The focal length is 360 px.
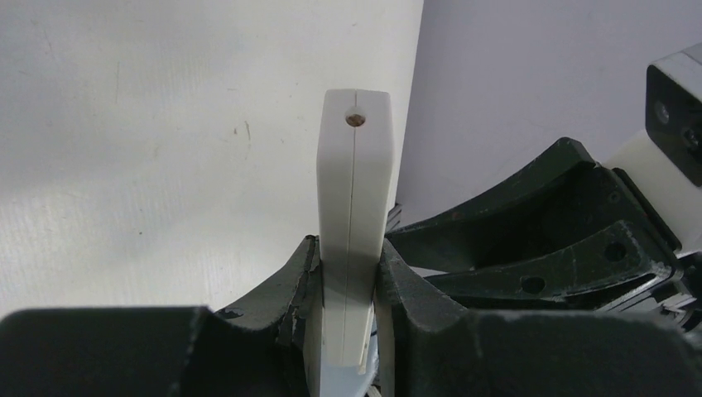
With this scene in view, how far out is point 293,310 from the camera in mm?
74

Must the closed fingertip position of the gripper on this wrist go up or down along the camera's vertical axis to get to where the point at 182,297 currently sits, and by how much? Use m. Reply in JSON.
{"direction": "down", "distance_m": 0.066}

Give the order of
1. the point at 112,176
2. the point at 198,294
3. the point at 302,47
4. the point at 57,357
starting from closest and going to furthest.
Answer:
the point at 57,357 → the point at 112,176 → the point at 198,294 → the point at 302,47

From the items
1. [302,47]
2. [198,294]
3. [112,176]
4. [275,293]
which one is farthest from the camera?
[302,47]

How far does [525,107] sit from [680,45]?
9.88 inches

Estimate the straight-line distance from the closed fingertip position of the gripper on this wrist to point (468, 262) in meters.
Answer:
0.089

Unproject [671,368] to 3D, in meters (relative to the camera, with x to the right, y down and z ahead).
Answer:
(0.025, 0.013, 0.027)

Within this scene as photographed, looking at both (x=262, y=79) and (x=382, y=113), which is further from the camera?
(x=262, y=79)

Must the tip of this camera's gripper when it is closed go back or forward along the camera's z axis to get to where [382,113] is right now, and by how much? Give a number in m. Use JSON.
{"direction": "back", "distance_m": 0.052}

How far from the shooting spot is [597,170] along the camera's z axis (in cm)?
16.4

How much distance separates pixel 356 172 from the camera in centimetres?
9.2

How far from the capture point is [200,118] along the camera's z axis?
10.93 inches

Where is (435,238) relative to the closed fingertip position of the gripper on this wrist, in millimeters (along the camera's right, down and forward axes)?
(46, 2, 46)

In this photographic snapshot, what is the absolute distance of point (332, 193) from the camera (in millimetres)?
97

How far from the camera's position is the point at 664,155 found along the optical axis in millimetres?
151

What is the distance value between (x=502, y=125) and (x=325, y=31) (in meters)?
0.477

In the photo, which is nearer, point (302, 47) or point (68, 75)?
point (68, 75)

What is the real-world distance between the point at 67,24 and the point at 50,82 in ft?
0.105

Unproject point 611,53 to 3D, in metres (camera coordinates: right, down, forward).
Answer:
(0.459, -0.268, 0.614)

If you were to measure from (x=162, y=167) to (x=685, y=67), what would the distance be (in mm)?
298

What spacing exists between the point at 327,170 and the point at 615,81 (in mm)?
750

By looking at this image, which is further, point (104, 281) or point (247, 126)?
point (247, 126)

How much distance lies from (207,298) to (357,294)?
262 millimetres

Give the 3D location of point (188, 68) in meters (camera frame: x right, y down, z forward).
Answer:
(-0.124, -0.099, 0.255)

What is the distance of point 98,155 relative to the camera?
0.212m

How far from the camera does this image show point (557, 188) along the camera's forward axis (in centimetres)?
17.3

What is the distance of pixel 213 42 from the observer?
26.8 centimetres
